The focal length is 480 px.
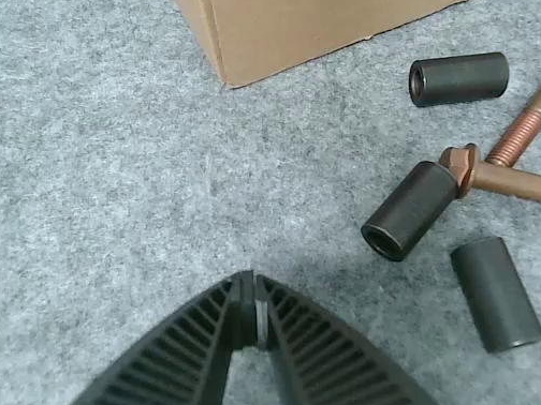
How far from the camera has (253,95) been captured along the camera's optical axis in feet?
0.668

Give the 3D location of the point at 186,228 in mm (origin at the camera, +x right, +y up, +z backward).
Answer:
(-31, -10, -179)

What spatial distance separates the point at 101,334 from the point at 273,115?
105mm

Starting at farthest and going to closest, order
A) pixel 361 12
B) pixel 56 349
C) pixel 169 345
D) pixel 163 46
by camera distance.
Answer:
pixel 163 46 → pixel 361 12 → pixel 56 349 → pixel 169 345

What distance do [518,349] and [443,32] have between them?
13.7cm

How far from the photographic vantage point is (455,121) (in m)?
0.195

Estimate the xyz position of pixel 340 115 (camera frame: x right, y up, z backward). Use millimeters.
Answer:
(29, 36, -198)

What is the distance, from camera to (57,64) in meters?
0.214

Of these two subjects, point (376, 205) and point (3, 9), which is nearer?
point (376, 205)

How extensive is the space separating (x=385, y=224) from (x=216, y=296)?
66 millimetres

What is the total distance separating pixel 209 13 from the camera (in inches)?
6.46

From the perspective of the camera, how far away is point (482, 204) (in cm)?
17.9

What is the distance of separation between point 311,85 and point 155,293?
0.348 feet

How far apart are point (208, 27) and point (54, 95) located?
80 millimetres

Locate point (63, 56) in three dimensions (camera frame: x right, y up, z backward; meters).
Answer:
(-0.091, 0.064, -0.216)

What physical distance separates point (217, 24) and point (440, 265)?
11.4 cm

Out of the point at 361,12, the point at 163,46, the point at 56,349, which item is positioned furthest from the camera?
the point at 163,46

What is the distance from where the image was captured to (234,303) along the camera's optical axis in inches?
4.61

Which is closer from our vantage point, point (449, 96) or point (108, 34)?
point (449, 96)

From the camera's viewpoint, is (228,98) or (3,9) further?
(3,9)

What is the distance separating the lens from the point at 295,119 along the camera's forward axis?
198 mm

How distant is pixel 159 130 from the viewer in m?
0.198

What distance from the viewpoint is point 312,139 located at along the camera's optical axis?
19.3 cm
